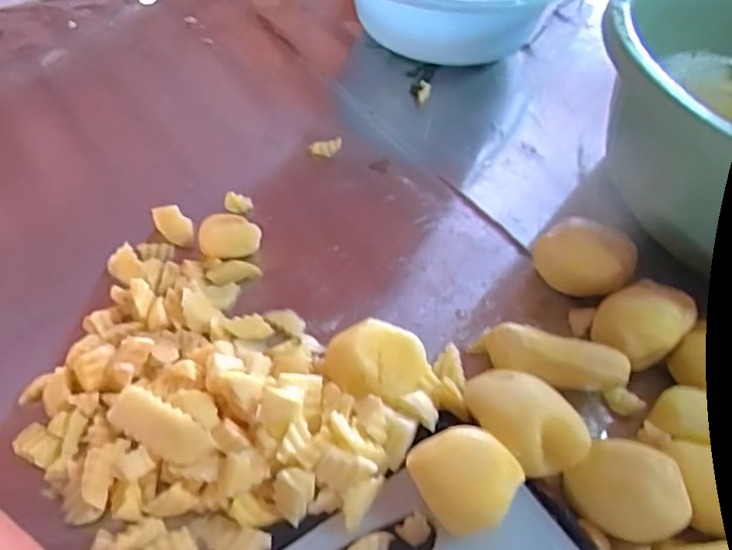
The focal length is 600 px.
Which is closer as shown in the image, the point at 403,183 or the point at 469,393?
the point at 469,393

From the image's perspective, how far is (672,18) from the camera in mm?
570

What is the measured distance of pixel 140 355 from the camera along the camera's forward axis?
1.340 feet

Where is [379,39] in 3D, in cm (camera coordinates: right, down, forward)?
(1.5, -26.7, 68.8)

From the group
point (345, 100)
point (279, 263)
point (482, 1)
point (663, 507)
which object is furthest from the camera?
point (345, 100)

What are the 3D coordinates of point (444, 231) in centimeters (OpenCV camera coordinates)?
(7.0, -3.9, 53.8)

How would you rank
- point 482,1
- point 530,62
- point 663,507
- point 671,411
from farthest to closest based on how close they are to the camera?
point 530,62, point 482,1, point 671,411, point 663,507

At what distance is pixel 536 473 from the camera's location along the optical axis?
0.369 meters

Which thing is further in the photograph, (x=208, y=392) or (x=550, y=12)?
(x=550, y=12)

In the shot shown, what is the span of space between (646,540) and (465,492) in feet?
0.382

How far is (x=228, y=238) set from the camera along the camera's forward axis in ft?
1.582

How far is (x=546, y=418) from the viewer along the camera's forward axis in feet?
1.205

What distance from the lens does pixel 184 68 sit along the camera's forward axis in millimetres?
1953

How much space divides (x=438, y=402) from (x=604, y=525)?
123 mm

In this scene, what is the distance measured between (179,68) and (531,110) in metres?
1.606

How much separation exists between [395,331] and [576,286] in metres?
0.158

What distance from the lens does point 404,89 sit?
674 millimetres

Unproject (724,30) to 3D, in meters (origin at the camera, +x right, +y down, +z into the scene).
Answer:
(0.359, -0.245, 0.606)

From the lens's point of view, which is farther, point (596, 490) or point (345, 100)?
point (345, 100)

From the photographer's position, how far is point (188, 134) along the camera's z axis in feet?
6.836

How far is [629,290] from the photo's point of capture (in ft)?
1.443

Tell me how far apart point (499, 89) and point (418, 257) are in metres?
0.284

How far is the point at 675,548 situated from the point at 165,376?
1.079 feet
